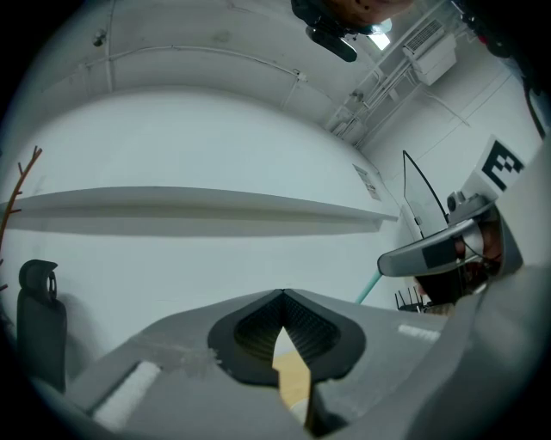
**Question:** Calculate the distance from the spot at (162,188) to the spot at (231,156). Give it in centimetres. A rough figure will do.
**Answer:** 36 cm.

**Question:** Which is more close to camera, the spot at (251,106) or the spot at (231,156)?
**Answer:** The spot at (231,156).

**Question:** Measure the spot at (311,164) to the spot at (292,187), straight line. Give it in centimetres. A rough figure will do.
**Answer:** 37 cm.

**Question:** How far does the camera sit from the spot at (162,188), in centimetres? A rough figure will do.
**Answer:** 41 cm.

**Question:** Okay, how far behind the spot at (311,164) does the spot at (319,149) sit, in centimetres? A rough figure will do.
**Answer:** 22 cm.

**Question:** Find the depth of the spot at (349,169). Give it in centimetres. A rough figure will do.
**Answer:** 123 cm.

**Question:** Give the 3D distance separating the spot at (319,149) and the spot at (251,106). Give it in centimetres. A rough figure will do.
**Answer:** 82 cm.

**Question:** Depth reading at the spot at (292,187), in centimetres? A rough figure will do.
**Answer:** 69 cm.

